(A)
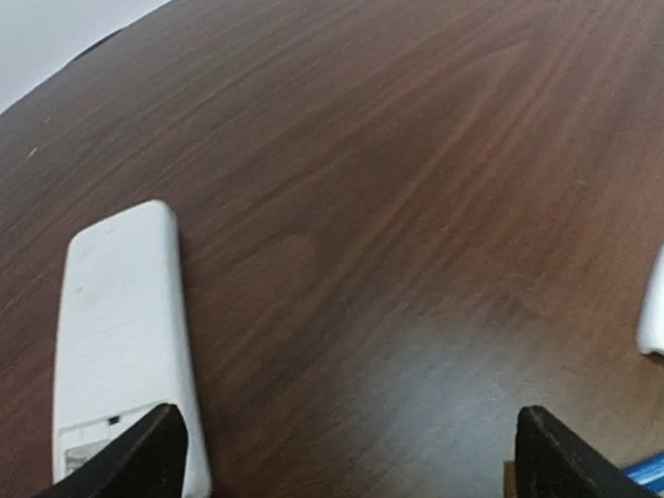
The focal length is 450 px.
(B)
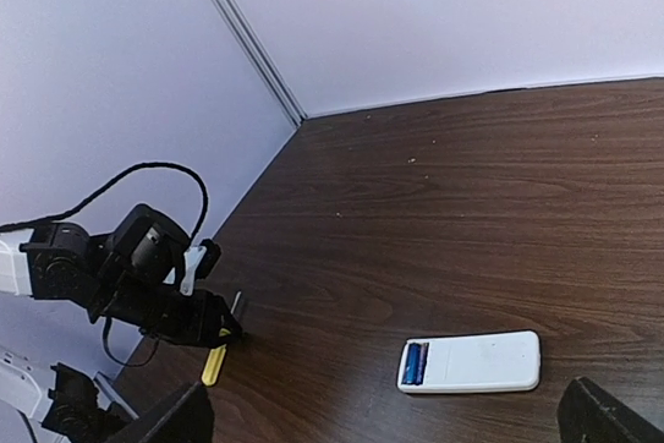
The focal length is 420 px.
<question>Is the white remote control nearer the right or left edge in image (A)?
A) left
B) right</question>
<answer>A)</answer>
